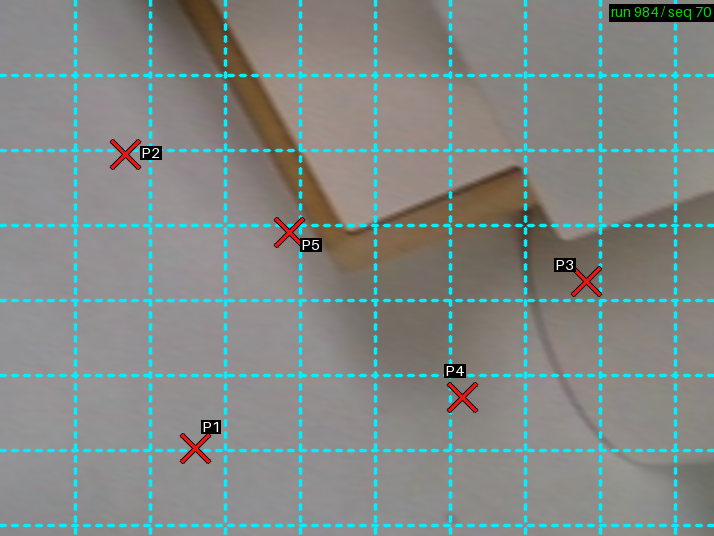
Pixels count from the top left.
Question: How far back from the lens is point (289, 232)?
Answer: 34.7 centimetres

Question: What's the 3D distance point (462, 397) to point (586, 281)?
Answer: 8.2 centimetres

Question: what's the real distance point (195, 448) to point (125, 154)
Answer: 8.5 centimetres

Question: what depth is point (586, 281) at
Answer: 44.3 centimetres

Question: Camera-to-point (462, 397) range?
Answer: 39.7 centimetres

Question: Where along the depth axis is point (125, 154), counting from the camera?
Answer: 30.0 centimetres

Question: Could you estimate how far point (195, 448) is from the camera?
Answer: 28.6 centimetres

